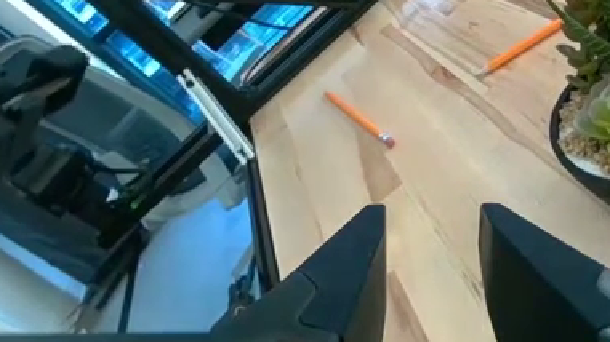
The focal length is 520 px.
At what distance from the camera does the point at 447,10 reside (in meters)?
0.54

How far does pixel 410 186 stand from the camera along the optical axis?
1.327 feet

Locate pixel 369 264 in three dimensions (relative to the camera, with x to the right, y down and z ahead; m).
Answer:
(0.010, 0.014, 0.076)

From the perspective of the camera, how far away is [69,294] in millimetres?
3349

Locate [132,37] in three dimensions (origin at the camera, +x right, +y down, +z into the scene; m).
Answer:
(-0.213, -0.168, 0.680)

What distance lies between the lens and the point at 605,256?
25.2cm

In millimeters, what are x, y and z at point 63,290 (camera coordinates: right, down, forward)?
(-1388, 689, 3332)

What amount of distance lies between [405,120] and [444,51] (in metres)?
0.09

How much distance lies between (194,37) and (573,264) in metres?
1.11

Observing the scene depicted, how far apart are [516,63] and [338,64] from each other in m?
0.29

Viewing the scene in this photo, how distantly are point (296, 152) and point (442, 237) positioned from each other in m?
0.26

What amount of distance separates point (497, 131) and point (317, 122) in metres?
0.26

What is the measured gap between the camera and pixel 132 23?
67.1cm

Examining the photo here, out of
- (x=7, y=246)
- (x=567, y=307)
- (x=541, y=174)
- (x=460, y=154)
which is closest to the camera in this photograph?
(x=567, y=307)

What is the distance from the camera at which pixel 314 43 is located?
72.0 centimetres

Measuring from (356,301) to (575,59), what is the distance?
9.23 inches

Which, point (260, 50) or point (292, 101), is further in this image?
point (260, 50)

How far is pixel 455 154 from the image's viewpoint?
38.7cm

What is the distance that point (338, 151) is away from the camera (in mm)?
520

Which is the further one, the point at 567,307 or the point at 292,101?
the point at 292,101

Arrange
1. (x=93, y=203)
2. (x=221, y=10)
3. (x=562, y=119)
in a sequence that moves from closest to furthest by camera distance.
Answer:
(x=562, y=119) → (x=93, y=203) → (x=221, y=10)

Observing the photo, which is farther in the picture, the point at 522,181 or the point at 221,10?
the point at 221,10

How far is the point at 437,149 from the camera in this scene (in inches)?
16.04
